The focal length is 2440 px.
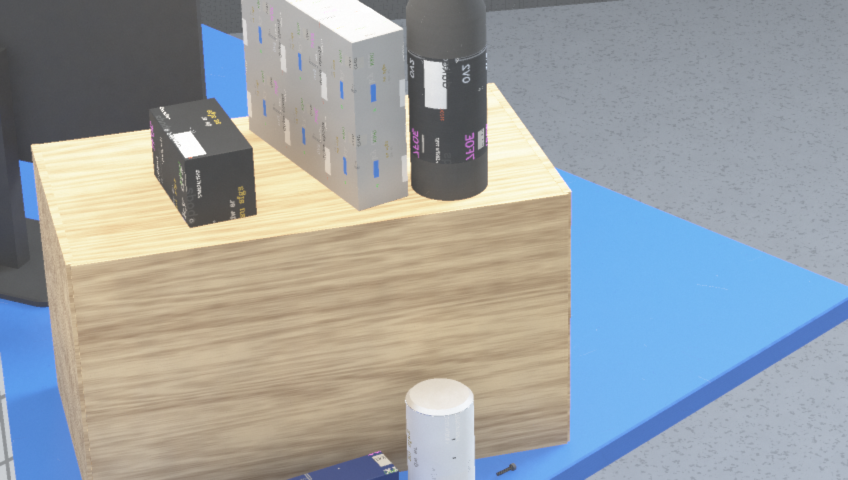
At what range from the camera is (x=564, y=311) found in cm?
243.3

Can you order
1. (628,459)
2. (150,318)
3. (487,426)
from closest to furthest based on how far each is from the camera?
1. (150,318)
2. (487,426)
3. (628,459)

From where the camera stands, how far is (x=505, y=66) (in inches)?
207.07

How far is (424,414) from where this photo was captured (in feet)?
7.692

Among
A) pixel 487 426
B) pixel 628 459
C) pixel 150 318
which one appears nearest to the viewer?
pixel 150 318

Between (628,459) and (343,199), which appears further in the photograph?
(628,459)

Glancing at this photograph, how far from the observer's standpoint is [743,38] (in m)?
5.362

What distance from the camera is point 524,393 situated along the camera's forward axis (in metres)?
2.466

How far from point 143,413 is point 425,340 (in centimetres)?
28.5

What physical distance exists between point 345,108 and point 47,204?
316 mm

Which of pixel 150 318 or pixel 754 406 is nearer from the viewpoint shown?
pixel 150 318

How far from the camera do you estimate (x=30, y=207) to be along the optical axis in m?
3.006

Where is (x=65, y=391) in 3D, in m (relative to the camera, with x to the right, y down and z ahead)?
(-0.371, 0.157, 2.524)

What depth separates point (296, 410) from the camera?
240.4 cm

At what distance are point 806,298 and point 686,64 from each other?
2527mm

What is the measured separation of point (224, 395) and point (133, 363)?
0.326ft

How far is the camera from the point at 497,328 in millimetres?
2422

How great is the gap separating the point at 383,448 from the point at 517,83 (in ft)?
9.162

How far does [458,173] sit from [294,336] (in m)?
0.224

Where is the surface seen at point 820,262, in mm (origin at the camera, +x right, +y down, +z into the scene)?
(724, 41, 4456)

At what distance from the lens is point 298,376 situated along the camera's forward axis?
7.830ft

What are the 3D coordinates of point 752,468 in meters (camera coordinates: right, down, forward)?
(0.520, 0.362, 3.867)
